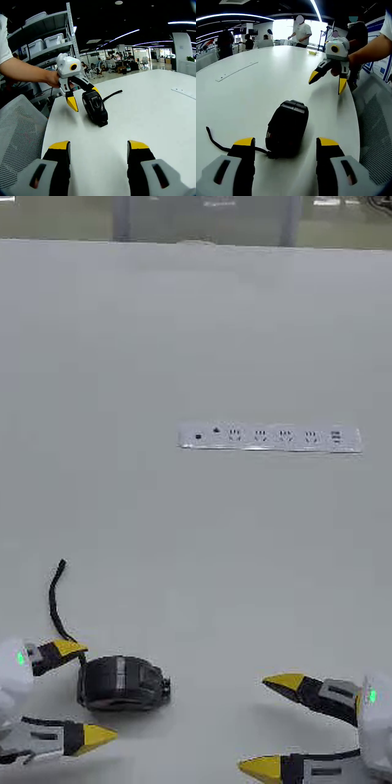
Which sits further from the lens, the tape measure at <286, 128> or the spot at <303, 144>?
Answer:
The spot at <303, 144>.
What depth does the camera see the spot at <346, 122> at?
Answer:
20.4 cm.
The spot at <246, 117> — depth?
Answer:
17.9 cm.
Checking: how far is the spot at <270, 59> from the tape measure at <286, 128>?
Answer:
61.6 cm.
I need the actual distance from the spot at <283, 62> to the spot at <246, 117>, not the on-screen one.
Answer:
45.2 cm.
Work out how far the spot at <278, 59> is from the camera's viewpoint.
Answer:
60.1 cm.
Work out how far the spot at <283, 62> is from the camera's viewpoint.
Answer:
53.2 cm.
